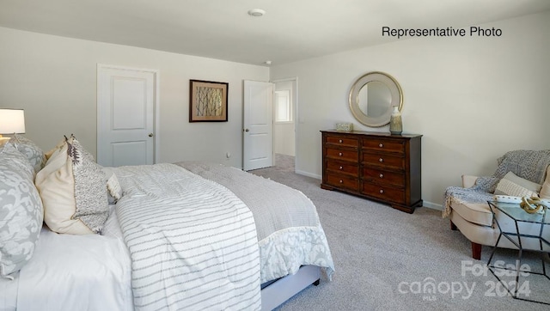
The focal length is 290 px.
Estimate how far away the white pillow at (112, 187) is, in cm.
175.5
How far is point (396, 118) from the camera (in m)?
3.854
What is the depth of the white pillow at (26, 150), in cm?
174.8
